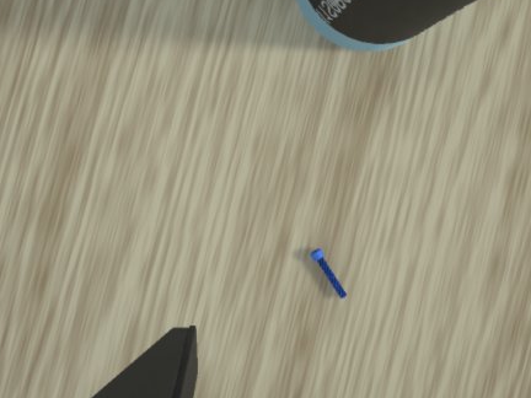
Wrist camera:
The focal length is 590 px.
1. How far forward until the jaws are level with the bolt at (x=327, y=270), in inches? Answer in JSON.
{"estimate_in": 3.5}
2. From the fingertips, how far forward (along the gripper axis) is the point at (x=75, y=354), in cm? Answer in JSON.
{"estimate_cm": 7.9}
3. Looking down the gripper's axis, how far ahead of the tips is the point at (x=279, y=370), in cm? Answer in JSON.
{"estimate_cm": 8.4}
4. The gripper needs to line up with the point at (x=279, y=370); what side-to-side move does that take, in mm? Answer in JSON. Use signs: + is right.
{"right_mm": -19}
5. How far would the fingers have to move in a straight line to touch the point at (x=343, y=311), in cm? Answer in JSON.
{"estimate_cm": 9.6}
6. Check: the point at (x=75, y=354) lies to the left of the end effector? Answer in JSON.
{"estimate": true}
